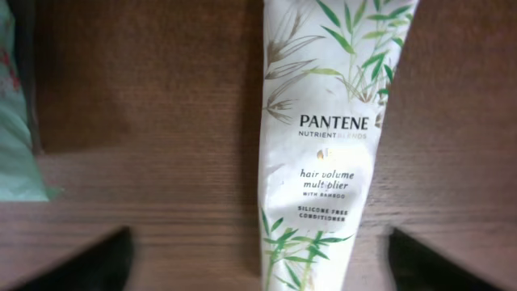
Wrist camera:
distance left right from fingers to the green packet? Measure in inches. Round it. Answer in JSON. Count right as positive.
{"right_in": -5}
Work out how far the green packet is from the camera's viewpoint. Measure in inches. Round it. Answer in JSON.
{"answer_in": 5}
